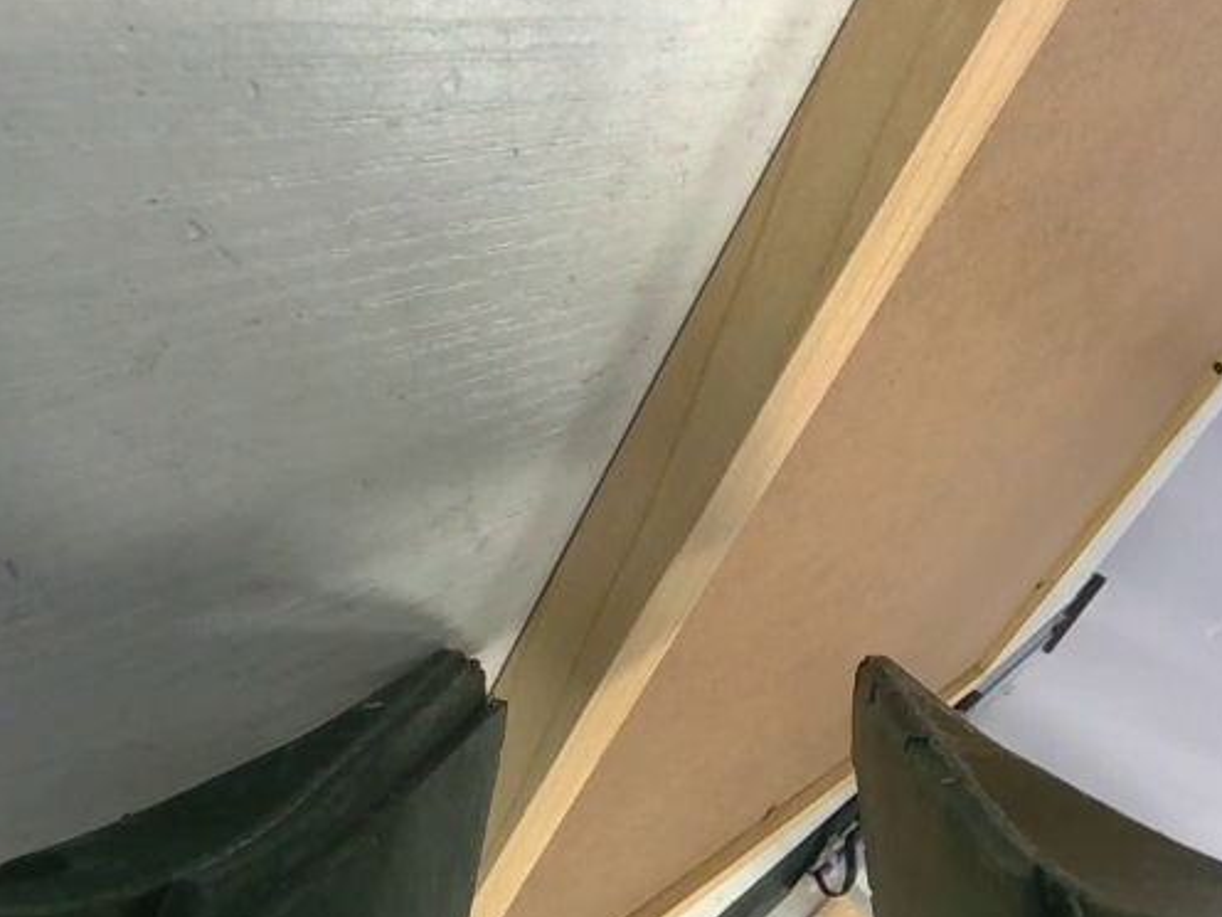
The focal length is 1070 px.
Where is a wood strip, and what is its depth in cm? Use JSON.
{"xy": [954, 8], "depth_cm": 11.1}
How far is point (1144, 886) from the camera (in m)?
0.07
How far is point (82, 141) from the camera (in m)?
0.07
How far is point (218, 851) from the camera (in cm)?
7.8
